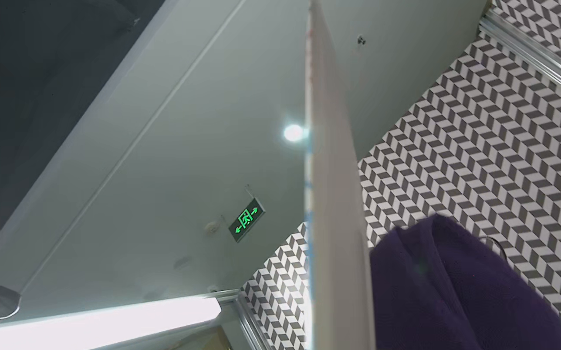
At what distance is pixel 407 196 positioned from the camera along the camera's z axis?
70.0cm

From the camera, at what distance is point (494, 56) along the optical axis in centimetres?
65.4

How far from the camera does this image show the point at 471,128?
0.65m

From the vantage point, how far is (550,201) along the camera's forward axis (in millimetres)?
529

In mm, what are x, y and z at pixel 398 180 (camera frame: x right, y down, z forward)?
(313, 15, 721)

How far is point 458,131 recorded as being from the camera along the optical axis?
66.4 cm

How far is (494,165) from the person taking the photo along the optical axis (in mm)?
605

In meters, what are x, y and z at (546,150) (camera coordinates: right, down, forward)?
(0.588, -0.053, 0.552)

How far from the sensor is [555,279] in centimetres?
49.5

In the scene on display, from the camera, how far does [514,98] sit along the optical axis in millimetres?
609

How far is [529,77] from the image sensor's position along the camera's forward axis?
1.971 ft

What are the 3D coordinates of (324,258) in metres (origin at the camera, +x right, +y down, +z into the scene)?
(0.009, 0.015, 0.054)
